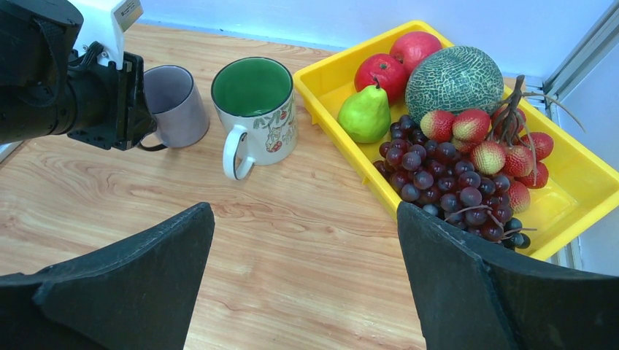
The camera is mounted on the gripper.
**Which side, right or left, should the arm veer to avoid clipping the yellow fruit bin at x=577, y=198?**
Left.

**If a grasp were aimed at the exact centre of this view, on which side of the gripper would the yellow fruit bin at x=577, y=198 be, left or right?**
Right.

